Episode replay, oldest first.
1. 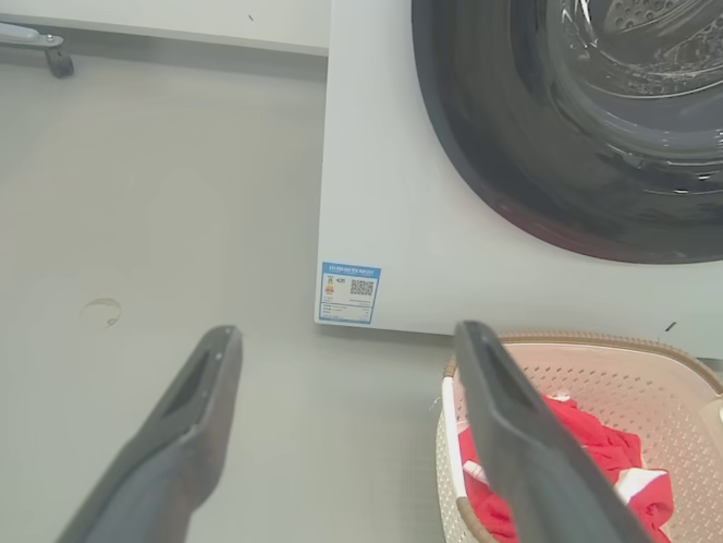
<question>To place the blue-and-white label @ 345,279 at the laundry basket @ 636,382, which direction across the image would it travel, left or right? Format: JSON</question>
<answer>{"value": "right"}</answer>
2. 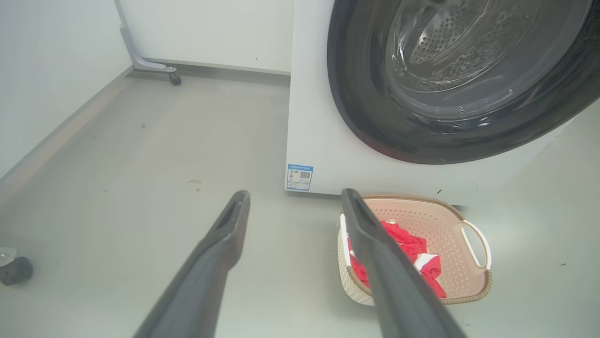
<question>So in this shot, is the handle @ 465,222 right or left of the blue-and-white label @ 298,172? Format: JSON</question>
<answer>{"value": "right"}</answer>
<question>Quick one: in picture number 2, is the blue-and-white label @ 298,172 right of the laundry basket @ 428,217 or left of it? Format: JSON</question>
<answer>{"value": "left"}</answer>
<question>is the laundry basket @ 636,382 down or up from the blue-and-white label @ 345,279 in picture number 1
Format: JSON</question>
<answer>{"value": "down"}</answer>
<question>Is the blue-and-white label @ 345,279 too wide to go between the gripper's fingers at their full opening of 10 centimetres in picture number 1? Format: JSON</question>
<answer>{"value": false}</answer>
